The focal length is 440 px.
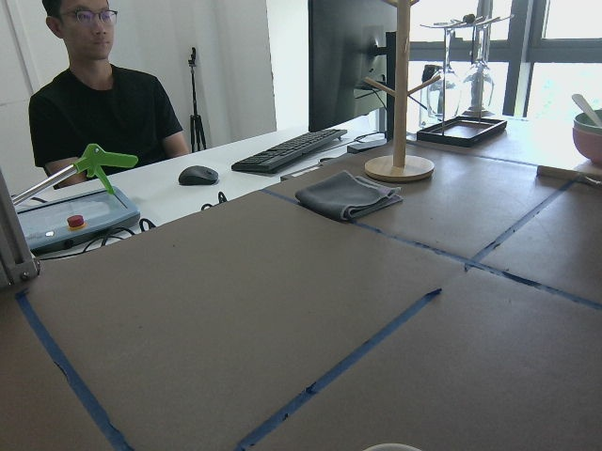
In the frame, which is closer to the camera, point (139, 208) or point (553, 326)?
point (553, 326)

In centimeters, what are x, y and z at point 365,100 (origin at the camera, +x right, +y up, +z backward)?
(16.8, 33.6, -114.7)

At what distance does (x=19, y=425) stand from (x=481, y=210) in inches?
23.51

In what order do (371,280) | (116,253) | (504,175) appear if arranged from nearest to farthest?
(371,280)
(116,253)
(504,175)

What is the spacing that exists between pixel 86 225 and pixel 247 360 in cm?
60.0

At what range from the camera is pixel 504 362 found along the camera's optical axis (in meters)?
0.364

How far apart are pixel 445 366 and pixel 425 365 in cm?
1.6

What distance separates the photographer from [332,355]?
0.385 m

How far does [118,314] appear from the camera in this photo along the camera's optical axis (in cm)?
46.2

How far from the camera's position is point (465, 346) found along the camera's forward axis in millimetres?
385

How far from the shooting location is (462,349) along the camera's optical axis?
0.381 meters

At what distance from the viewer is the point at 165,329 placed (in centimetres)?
43.5

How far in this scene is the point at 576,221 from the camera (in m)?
0.591

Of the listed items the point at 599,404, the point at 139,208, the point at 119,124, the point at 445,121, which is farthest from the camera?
the point at 119,124

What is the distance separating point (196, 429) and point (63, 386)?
13.5 centimetres

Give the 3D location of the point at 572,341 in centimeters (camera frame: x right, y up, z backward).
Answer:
(23.6, -9.9, -38.0)

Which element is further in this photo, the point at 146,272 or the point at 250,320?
the point at 146,272

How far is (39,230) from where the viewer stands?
2.757 ft

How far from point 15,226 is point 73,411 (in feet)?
0.864

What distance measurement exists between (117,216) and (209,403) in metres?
0.635

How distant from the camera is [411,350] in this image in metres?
0.383

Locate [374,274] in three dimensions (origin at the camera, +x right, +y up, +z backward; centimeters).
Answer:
(8.4, -5.4, -50.1)

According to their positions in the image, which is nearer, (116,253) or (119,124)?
(116,253)
